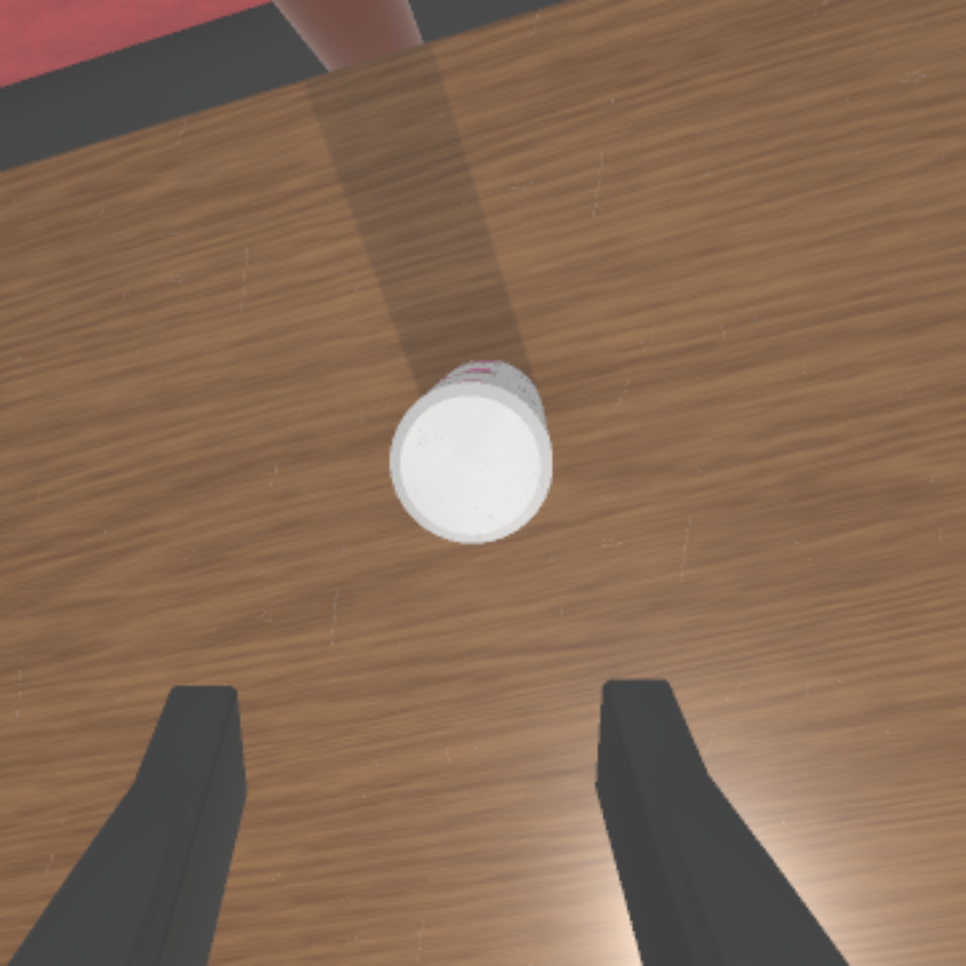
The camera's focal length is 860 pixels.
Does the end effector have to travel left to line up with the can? No.
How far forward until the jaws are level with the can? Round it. 17 centimeters.
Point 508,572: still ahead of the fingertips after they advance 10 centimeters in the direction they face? Yes.
